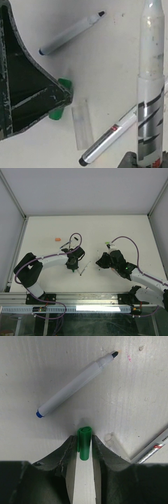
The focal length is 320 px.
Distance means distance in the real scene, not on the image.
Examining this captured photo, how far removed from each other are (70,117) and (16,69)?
0.264 feet

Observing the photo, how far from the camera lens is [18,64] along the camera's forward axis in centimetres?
25.3

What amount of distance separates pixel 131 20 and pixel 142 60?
17.1 cm

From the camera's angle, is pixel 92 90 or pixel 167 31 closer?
pixel 167 31

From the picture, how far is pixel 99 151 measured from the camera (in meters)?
0.27

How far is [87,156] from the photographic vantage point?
27.8 cm

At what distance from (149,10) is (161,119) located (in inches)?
1.50

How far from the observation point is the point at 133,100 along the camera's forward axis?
26.0 centimetres

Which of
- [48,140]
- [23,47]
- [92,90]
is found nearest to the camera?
[23,47]

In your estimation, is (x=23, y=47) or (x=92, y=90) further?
(x=92, y=90)

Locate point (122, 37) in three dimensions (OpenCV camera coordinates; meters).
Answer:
(0.033, -0.040, 0.275)

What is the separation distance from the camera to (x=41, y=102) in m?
0.28

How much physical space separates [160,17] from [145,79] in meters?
0.02

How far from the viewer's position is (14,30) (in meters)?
0.23

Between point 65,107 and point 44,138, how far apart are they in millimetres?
44

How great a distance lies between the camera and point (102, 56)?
289 mm

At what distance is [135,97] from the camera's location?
259 millimetres

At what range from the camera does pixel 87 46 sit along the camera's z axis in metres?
0.30

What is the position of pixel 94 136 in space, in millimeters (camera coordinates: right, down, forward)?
(9, 47, 286)

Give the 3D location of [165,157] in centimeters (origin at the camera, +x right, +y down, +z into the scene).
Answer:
(3.4, 3.1, 12.7)

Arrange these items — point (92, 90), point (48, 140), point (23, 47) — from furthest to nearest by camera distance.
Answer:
point (48, 140) > point (92, 90) > point (23, 47)
